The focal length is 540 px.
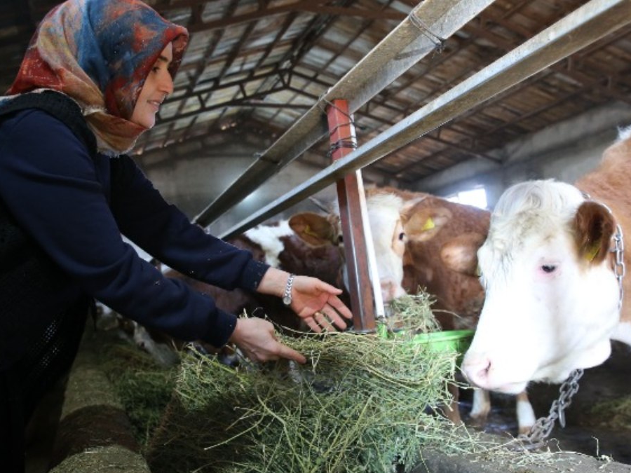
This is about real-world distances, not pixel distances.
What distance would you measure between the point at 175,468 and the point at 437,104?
172cm

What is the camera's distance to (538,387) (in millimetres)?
5732

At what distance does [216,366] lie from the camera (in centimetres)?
218

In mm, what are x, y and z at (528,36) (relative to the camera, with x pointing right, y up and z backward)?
(4132, 3897, -10760)

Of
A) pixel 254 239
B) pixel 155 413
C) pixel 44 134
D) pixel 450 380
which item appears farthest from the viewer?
pixel 254 239

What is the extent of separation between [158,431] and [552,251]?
2027mm

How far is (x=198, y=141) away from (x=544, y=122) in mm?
13700

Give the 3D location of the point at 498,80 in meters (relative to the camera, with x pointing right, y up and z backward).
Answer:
(0.58, 0.50, -1.74)

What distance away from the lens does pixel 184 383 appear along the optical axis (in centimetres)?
222

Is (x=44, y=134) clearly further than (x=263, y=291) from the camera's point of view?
No

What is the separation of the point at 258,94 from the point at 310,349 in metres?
16.5

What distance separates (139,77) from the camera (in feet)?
5.15

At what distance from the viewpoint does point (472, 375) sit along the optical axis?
2.36 metres

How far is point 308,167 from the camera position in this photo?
24873mm

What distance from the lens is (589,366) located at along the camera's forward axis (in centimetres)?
293

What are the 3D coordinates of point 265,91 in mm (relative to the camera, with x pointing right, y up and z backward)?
(-1721, 4948, -18240)

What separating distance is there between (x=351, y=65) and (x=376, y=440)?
49.2 ft

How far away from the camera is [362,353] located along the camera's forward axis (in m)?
2.00

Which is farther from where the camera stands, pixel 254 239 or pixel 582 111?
pixel 582 111

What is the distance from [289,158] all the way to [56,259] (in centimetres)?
271

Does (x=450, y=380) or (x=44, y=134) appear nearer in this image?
(x=44, y=134)

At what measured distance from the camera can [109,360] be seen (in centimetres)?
512

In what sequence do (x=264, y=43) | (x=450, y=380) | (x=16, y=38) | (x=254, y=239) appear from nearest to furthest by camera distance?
(x=450, y=380)
(x=254, y=239)
(x=16, y=38)
(x=264, y=43)
